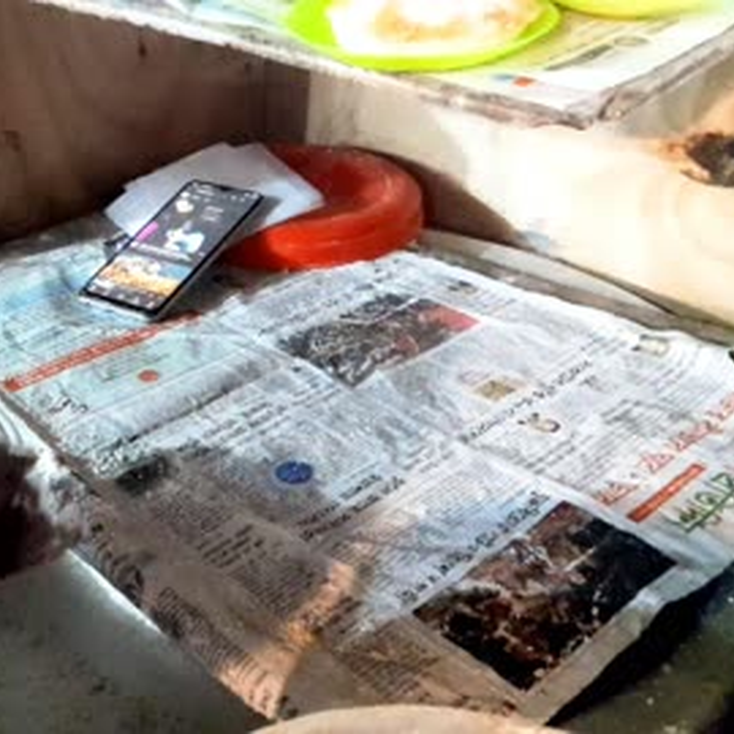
Guess the length of the smartphone.
Options: 0.07 meters | 0.14 meters | 0.27 meters
0.14 meters
distance camera the smartphone
Options: 1.41 meters | 0.78 meters
1.41 meters
